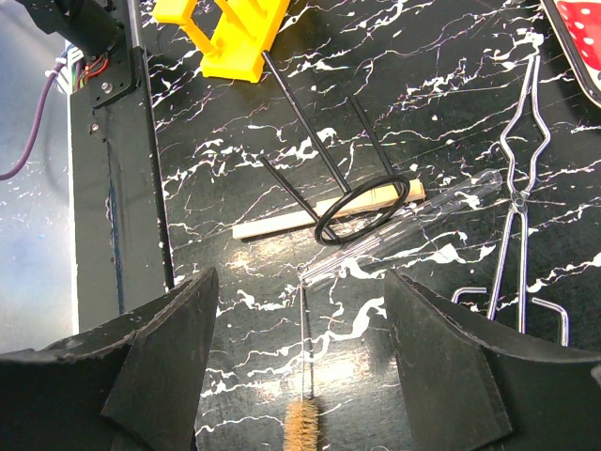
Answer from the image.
If a scanner read this picture from top to bottom, which of the tan-bristled brush located at [301, 429] or the wooden stick located at [380, 197] would get scanned first? Format: JSON
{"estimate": "the wooden stick"}
Suppose someone nudged the wooden stick located at [380, 197] closer to the gripper. In the camera's view, would it shift left or right? Format: JSON
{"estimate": "left"}
